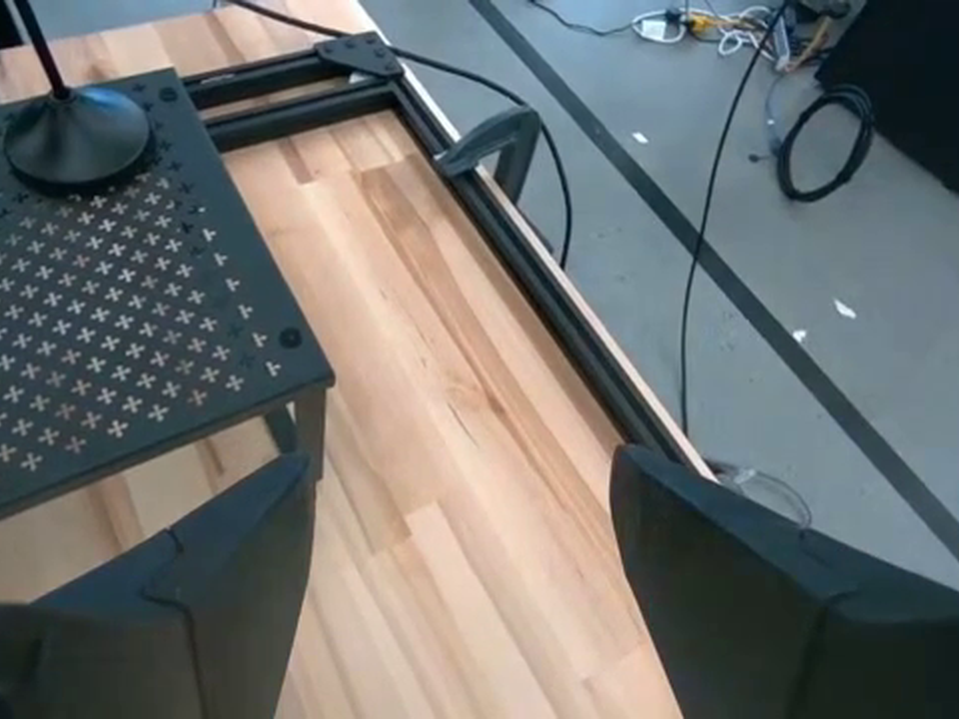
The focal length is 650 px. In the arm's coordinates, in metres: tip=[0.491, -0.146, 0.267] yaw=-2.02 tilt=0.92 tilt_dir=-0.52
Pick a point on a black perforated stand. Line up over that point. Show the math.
Black perforated stand: pixel (28, 336)
Going straight down, the gripper lands at: (381, 672)
Error right in the picture ≈ -0.157 m
Error up in the picture ≈ 0.110 m
Picture right, in the arm's axes = (cos(yaw), sin(yaw)) = (cos(-2.02), sin(-2.02)) = (-0.434, -0.901)
Picture up, in the arm's axes = (-sin(yaw), cos(yaw)) = (0.901, -0.434)
Move = error right × picture right + error up × picture up = -0.157 × (-0.434, -0.901) + 0.110 × (0.901, -0.434) = (0.167, 0.094) m
New position = tip + move = (0.491, -0.146) + (0.167, 0.094) = (0.658, -0.052) m
Length of the move = √(0.167² + 0.094²) = 0.192 m
Lined up before the move (within 0.02 m)? 0.192 ≥ 0.02, so no
